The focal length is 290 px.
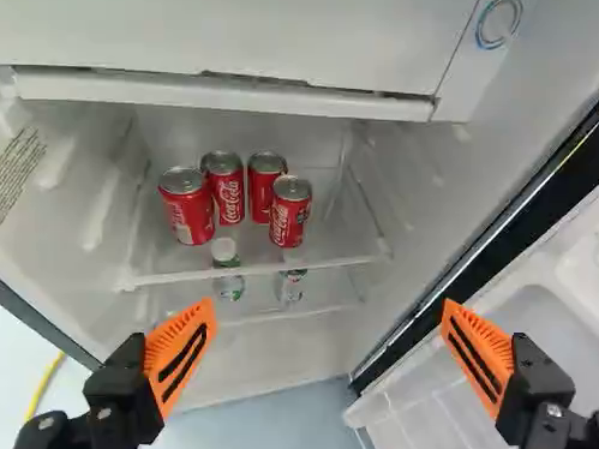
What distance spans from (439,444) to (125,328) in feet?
1.438

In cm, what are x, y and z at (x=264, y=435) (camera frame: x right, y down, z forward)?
(-7.6, 45.8, 59.6)

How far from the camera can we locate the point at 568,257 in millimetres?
174

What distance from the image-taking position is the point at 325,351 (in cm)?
70.1

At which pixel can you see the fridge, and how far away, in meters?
(449, 175), 0.325 meters

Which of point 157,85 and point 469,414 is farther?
point 469,414

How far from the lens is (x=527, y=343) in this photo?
0.373 ft

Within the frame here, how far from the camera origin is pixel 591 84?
184 millimetres

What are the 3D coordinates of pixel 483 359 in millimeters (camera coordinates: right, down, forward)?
(85, 63, 120)

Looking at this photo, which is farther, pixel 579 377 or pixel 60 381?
pixel 60 381

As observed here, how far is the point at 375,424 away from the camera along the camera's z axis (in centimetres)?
47.5

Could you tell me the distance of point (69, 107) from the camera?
1.005ft

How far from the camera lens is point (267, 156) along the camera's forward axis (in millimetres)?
435

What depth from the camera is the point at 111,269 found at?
0.368 m

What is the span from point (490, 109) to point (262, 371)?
0.662 m

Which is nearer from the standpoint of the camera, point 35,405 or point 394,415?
point 394,415

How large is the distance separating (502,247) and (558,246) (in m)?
0.104

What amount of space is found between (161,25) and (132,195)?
315 millimetres
